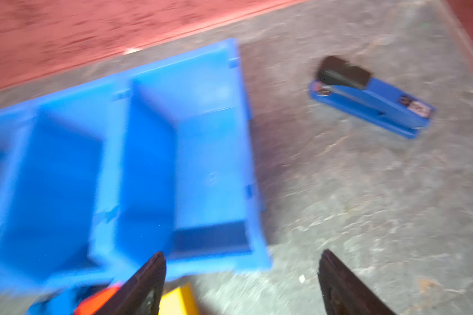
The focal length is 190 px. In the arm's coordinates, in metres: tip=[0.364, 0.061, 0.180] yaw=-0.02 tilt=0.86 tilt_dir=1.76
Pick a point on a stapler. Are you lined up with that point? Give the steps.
Stapler: pixel (345, 87)
Where the gripper would land if it went straight down: (262, 251)
Offset right in the picture ≈ 0.109 m
Offset up in the picture ≈ 0.185 m
Picture right, in the arm's axes = (cos(yaw), sin(yaw)) = (cos(-0.02), sin(-0.02)) = (1.000, -0.020)
Picture up, in the arm's axes = (-sin(yaw), cos(yaw)) = (0.020, 1.000)
Move = offset right × picture right + offset up × picture up = 0.109 × (1.000, -0.020) + 0.185 × (0.020, 1.000) = (0.113, 0.183) m
Goal = tip + move = (0.364, 0.061) + (0.113, 0.183) = (0.477, 0.244) m
Length of the move = √(0.113² + 0.183²) = 0.215 m
Lined up (within 0.02 m)? 0.215 ≥ 0.02, so no
